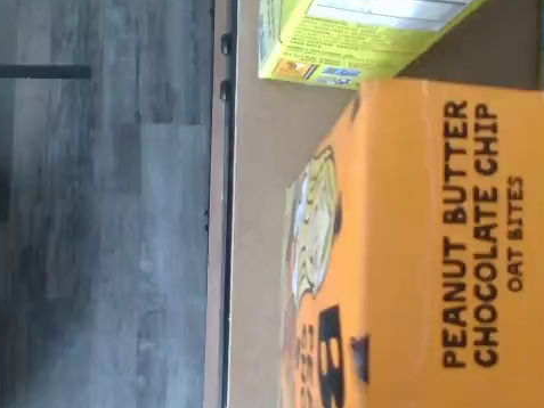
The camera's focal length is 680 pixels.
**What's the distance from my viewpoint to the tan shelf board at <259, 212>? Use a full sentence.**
Along the camera's viewing axis, the tan shelf board at <259, 212> is 0.268 metres out.

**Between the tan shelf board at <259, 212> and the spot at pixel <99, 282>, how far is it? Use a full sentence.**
The vector from the spot at pixel <99, 282> to the tan shelf board at <259, 212> has a length of 0.738 metres.

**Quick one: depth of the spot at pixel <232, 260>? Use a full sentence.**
From where the picture was taken, the spot at pixel <232, 260> is about 0.266 metres away.

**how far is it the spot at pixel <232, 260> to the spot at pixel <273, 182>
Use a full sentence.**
The real-world distance between the spot at pixel <232, 260> and the spot at pixel <273, 182> is approximately 0.034 metres.

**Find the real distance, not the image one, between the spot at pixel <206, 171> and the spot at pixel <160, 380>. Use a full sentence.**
The spot at pixel <206, 171> and the spot at pixel <160, 380> sit about 0.299 metres from each other.

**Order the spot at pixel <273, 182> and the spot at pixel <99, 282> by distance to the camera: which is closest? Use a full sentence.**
For the spot at pixel <273, 182> versus the spot at pixel <99, 282>, closer to the camera is the spot at pixel <273, 182>.

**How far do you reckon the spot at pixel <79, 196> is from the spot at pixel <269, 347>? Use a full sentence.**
Measured point to point, the spot at pixel <79, 196> and the spot at pixel <269, 347> are 0.762 metres apart.

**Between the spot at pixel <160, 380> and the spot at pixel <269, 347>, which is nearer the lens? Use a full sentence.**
Of the spot at pixel <269, 347> and the spot at pixel <160, 380>, nearest the camera position is the spot at pixel <269, 347>.

